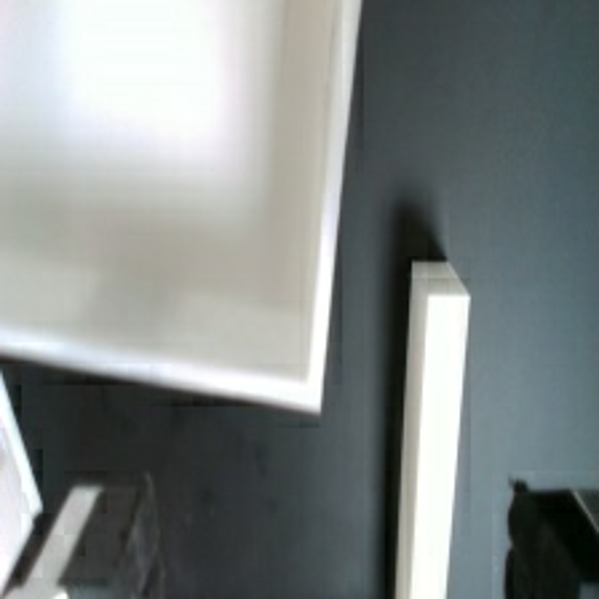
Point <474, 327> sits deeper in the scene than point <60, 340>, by 13.2 cm.
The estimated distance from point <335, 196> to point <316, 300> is 1.5 cm.
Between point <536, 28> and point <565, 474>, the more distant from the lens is point <565, 474>.
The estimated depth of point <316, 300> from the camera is 10.5 cm.
